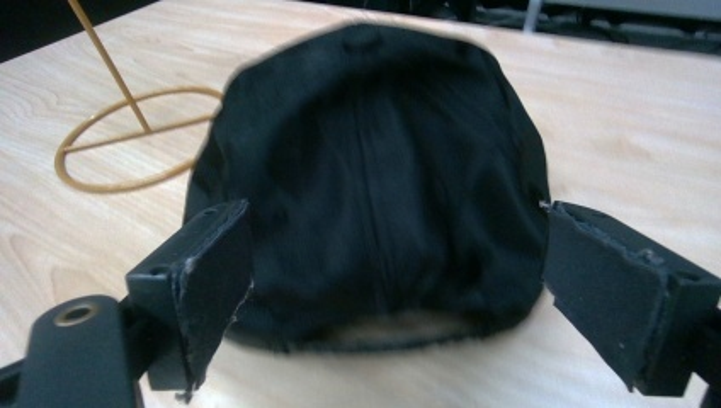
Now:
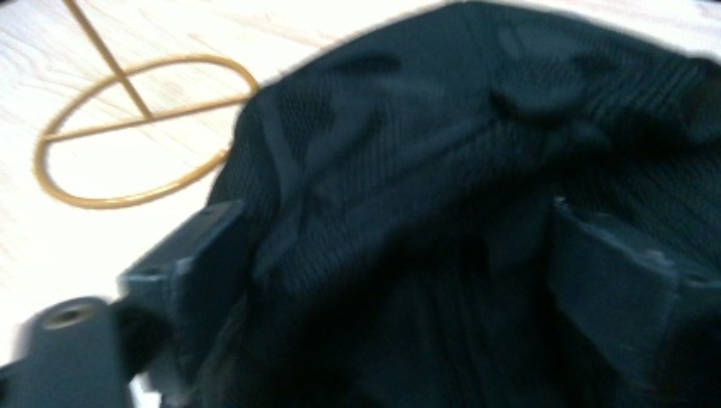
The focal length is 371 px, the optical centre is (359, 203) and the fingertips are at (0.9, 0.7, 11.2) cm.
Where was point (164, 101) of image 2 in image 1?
[158, 119]
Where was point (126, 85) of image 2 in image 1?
[133, 105]
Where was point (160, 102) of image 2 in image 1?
[155, 121]
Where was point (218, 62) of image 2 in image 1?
[199, 91]
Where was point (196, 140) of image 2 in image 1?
[185, 144]
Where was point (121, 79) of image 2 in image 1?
[129, 100]
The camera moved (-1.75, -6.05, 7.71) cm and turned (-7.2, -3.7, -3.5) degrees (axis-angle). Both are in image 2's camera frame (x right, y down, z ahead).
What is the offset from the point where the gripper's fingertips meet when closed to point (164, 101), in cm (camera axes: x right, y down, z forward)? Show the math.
Match in image 1: (158, 119)
Lens distortion: small
Without the rotation = (158, 119) rotated by (7.2, 3.7, 3.5) degrees = (188, 60)
Parallax in y = 60 − 101 = -41 px
Pixels from centre = 60 − 203 = -143 px
Depth = (focal length × move down − pixels from centre × move ahead) / parallax = (371 × (-6.05) − (-143) × 7.71) / (-41) = (-2244.55 − (-1102.53)) / (-41) = -1142.02 / (-41) = 27.9 cm
Right of the camera ≈ -14.9 cm
Down from the camera ≈ -7.7 cm
From the fingertips = (right, down, depth) − fingertips = (-14.9, -7.7, 27.9) − (0.9, 0.7, 11.2) = (-15.8, -8.4, 16.7) cm
Between the fingers? no
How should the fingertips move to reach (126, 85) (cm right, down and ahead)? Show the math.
Match in image 1: (133, 105)
Lens distortion: small
Without the rotation = (133, 105) rotated by (7.2, 3.7, 3.5) degrees = (163, 45)
Parallax in y = 45 − 85 = -40 px
Pixels from centre = 45 − 203 = -158 px
Depth = (focal length × move down − pixels from centre × move ahead) / parallax = (371 × (-6.05) − (-158) × 7.71) / (-40) = (-2244.55 − (-1218.18)) / (-40) = -1026.37 / (-40) = 25.7 cm
Right of the camera ≈ -16.3 cm
Down from the camera ≈ -8.3 cm
From the fingertips = (right, down, depth) − fingertips = (-16.3, -8.3, 25.7) − (0.9, 0.7, 11.2) = (-17.2, -9.0, 14.5) cm
Between the fingers? no
